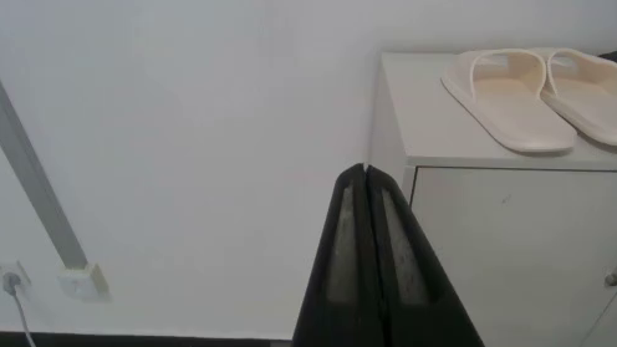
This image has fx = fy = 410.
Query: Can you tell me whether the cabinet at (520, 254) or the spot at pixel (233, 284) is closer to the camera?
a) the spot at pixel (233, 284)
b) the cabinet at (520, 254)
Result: b
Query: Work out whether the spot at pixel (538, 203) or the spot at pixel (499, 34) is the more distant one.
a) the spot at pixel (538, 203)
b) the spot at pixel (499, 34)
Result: b
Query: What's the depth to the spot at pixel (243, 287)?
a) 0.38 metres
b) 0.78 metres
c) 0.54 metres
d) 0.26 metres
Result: b
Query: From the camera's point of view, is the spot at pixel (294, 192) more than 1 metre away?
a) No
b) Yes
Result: a
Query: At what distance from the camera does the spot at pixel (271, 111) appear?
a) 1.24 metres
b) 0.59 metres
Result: b
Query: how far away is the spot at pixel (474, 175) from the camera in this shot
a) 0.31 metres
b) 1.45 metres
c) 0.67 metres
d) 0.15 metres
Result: a
